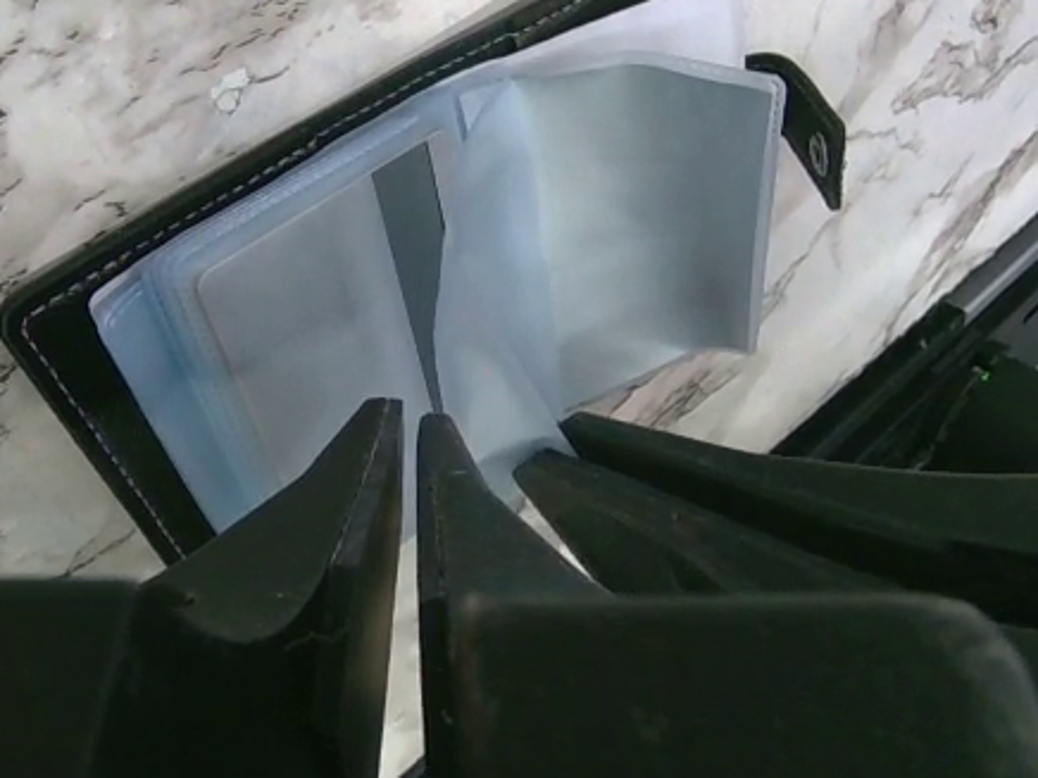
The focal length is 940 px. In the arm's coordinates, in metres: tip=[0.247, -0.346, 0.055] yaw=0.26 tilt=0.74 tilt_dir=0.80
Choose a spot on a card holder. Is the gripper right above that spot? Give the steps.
Card holder: at (153, 336)
Going straight down, the gripper lands at: (300, 353)
Offset right in the image ≈ -0.025 m
Offset up in the image ≈ 0.012 m
Image right, in the arm's axes = (cos(yaw), sin(yaw)) = (cos(0.26), sin(0.26)) = (0.966, 0.257)
Image up, in the arm's axes = (-sin(yaw), cos(yaw)) = (-0.257, 0.966)
Move = offset right * image right + offset up * image up = -0.025 * (0.966, 0.257) + 0.012 * (-0.257, 0.966) = (-0.027, 0.005) m
Target = tip + move = (0.247, -0.346) + (-0.027, 0.005) = (0.220, -0.341) m
Distance to move = sqrt((-0.027)^2 + 0.005^2) = 0.027 m
Lined up (within 0.02 m)? 0.027 >= 0.02, so no
